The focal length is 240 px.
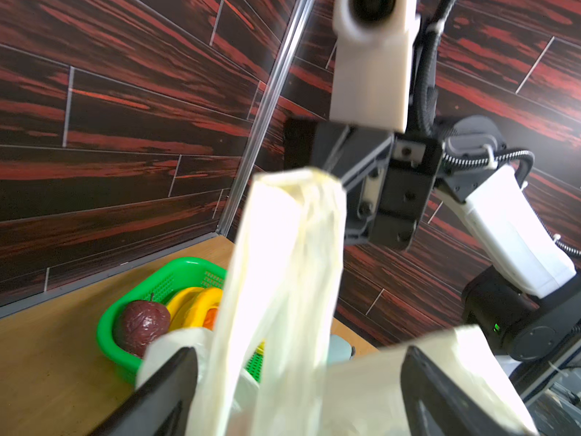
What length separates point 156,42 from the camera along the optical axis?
16.31 inches

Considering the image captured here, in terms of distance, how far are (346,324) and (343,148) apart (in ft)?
2.571

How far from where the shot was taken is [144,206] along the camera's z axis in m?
0.568

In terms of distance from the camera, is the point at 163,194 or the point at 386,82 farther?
the point at 163,194

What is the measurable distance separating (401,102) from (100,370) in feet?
1.740

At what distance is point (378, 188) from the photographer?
14.6cm

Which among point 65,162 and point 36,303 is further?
point 36,303

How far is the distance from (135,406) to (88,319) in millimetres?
523

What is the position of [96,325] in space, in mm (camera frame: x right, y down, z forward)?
(-349, 180, 446)

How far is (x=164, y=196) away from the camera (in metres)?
0.609

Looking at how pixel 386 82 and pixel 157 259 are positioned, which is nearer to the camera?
pixel 386 82

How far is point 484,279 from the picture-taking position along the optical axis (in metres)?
0.320

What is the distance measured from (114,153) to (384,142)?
0.485 m

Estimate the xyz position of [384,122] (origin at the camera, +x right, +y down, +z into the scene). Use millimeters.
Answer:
(60, -57, 156)

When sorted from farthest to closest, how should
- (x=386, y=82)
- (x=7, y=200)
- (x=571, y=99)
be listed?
(x=571, y=99) → (x=7, y=200) → (x=386, y=82)

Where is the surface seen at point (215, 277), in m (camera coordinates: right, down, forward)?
(-0.168, 0.126, 0.558)

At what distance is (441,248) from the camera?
0.658 m

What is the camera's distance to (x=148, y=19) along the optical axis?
38.9 centimetres

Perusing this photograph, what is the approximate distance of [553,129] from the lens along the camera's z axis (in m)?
0.534

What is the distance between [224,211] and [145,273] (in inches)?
13.93

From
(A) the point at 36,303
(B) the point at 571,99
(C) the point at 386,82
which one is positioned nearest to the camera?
(C) the point at 386,82

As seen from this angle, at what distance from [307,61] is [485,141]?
25.04 inches

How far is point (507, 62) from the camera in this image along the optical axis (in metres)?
0.543
